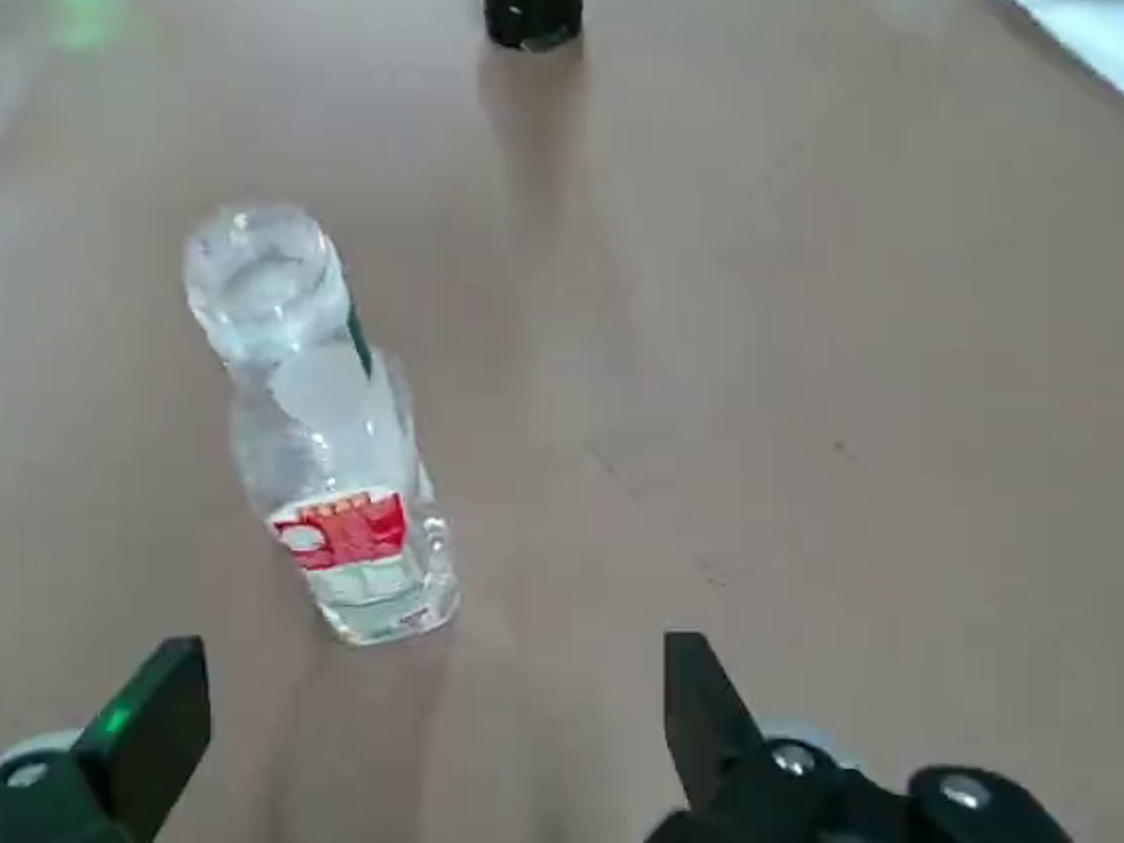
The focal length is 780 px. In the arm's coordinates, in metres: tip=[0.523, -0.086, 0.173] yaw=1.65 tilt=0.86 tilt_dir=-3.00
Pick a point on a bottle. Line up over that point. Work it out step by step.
Bottle: at (333, 473)
Spot straight below the gripper: (501, 828)
Gap right in the picture ≈ -0.041 m
Gap up in the picture ≈ 0.072 m
Picture right, in the arm's axes = (cos(yaw), sin(yaw)) = (cos(1.65), sin(1.65)) = (-0.079, 0.997)
Picture up, in the arm's axes = (-sin(yaw), cos(yaw)) = (-0.997, -0.079)
Move = gap right × picture right + gap up × picture up = -0.041 × (-0.079, 0.997) + 0.072 × (-0.997, -0.079) = (-0.069, -0.047) m
New position = tip + move = (0.523, -0.086) + (-0.069, -0.047) = (0.454, -0.133) m
Length of the move = √((-0.069)² + (-0.047)²) = 0.083 m
Lined up already (within 0.02 m)? 0.083 ≥ 0.02, so no
